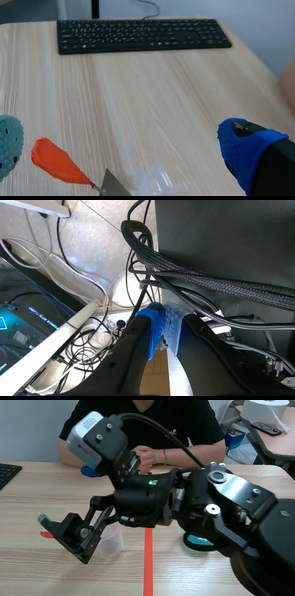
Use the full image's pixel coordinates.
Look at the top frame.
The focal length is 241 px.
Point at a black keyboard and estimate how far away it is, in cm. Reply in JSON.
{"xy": [142, 35], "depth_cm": 56.3}
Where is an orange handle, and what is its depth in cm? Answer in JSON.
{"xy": [56, 161], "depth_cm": 15.7}
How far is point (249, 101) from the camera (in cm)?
47.2
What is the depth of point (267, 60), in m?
0.71
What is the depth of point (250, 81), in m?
0.52
